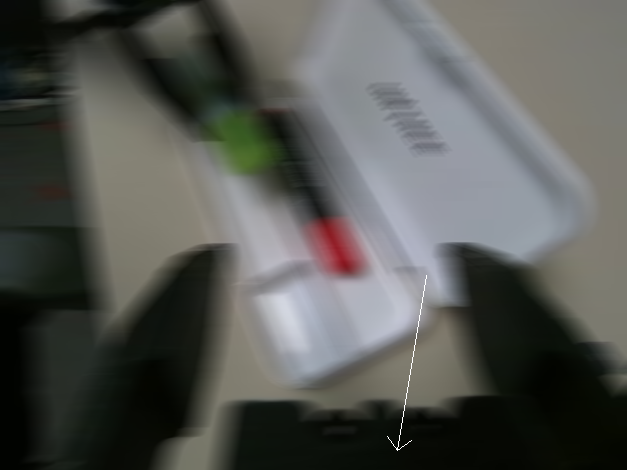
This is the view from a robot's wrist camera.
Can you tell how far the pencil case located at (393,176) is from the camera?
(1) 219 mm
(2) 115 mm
1

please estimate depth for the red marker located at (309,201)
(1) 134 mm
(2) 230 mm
2

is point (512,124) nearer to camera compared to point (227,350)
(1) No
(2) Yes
2

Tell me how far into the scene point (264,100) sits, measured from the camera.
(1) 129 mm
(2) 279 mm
2

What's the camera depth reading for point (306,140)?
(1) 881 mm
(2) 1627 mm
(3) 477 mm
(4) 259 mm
4

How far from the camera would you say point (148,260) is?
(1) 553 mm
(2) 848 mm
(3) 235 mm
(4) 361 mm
3

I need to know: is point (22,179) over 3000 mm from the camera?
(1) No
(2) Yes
1

